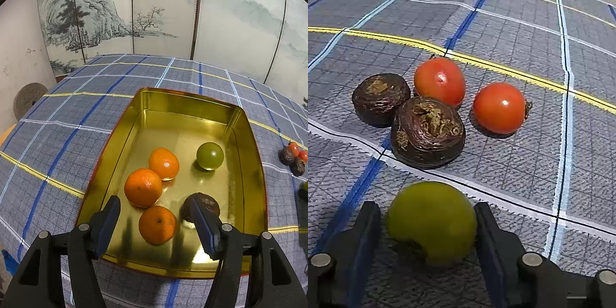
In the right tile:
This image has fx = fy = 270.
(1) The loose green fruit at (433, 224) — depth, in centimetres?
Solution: The depth is 9.2 centimetres.
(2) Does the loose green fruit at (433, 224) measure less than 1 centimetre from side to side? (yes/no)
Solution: No
